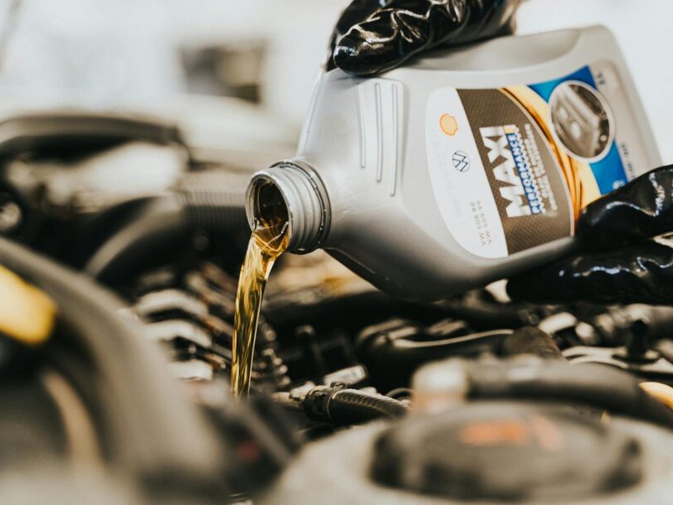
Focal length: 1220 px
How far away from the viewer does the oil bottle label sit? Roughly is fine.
0.90 m, roughly.
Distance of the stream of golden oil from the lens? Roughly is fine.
Estimated at 0.86 m.
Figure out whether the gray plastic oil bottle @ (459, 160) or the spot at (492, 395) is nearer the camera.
The closer one is the spot at (492, 395).
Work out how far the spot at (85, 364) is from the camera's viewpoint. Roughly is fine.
Close to 0.62 m.
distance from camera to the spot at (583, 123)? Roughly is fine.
It's roughly 0.96 m from the lens.
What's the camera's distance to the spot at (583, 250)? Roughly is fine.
I'd estimate 0.92 m.
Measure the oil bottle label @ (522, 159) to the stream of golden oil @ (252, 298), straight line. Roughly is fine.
About 0.22 m, straight-line.
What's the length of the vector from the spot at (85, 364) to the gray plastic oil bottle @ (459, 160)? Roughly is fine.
Close to 0.34 m.
